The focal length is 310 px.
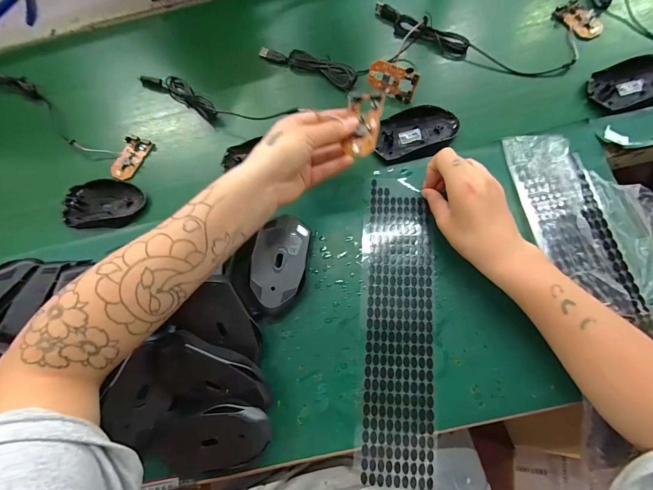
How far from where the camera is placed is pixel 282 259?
35.0 centimetres

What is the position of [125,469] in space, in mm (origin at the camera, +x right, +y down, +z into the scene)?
(-143, 159, 221)

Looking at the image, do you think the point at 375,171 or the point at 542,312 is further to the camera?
the point at 375,171

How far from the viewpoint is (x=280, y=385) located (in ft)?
1.108

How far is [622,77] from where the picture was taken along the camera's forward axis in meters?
0.413

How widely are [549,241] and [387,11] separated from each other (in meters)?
0.414

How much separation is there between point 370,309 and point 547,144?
290mm

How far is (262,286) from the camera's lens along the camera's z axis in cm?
33.8

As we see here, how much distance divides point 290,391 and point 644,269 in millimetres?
403

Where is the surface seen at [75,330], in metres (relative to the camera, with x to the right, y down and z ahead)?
(-0.178, 0.061, 0.221)

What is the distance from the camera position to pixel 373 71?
0.433 metres

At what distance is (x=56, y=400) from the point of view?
0.212 meters

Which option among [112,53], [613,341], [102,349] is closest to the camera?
[102,349]

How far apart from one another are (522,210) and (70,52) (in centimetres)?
86.8

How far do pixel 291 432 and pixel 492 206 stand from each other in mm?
300

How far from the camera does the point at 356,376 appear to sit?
1.089 ft

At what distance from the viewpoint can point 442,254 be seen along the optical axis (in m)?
0.362

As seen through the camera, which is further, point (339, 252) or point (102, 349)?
point (339, 252)

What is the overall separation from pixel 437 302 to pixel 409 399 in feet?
0.347

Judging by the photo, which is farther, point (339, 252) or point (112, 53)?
point (112, 53)

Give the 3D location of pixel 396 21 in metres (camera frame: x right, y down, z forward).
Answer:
(0.109, -0.346, 0.481)

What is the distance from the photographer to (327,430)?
0.319 meters

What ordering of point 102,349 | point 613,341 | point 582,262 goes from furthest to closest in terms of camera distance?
point 582,262, point 613,341, point 102,349
